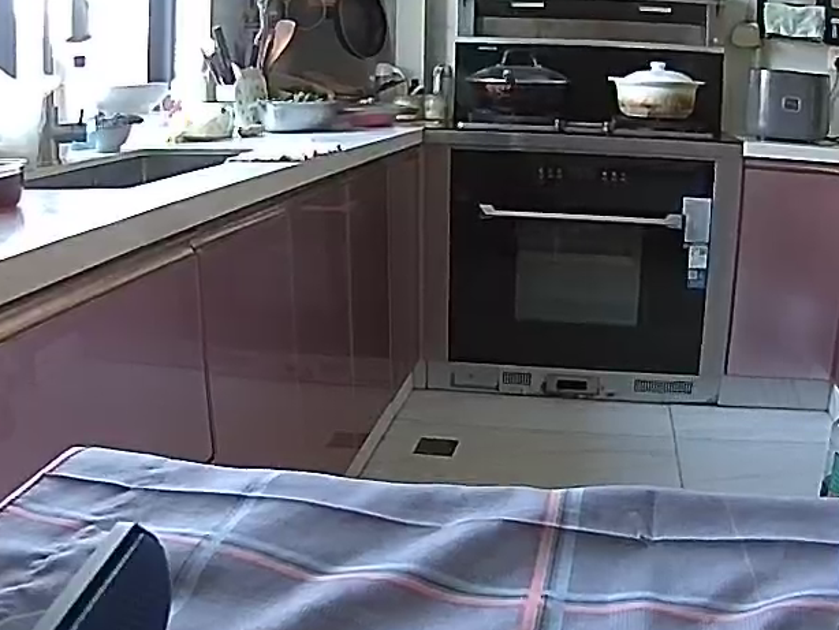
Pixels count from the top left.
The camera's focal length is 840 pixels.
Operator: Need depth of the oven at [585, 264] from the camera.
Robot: 238.7 cm, roughly.
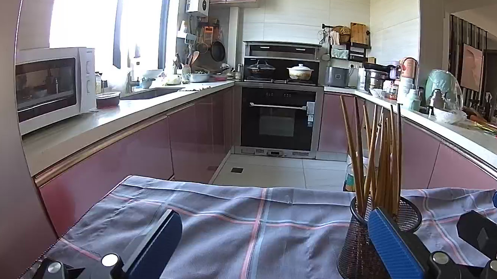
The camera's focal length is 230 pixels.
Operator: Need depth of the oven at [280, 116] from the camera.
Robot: 235.8 cm, roughly.
